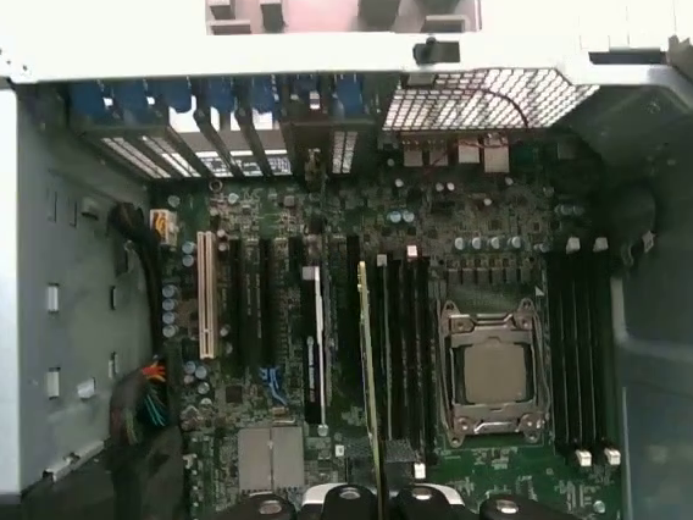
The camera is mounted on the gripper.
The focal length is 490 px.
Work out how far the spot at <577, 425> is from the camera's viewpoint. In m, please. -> About 0.339 metres from the camera.
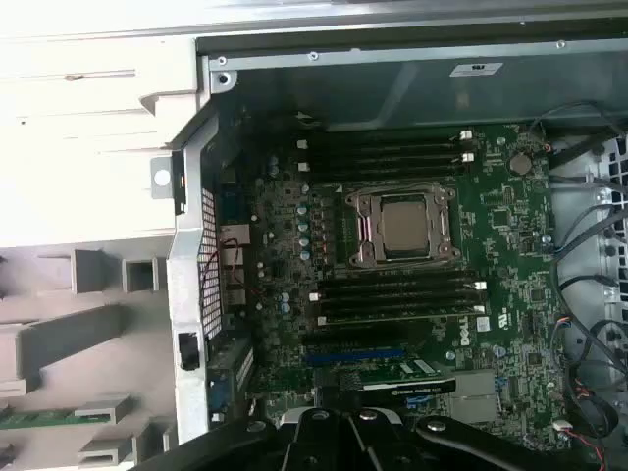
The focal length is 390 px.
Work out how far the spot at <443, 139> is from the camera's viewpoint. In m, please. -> About 0.360 metres from the camera.
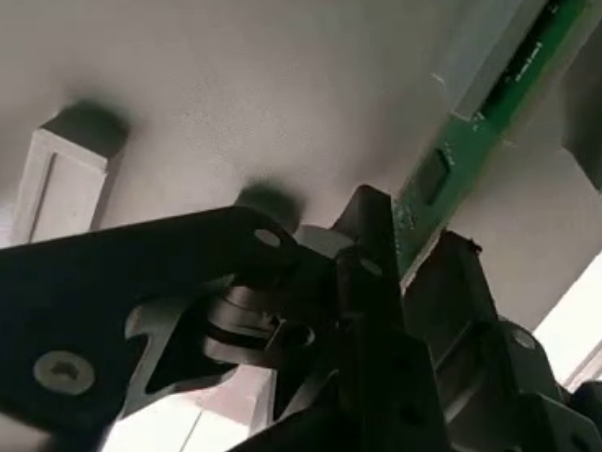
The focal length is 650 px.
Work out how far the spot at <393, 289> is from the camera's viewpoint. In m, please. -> About 0.115 metres from the camera.
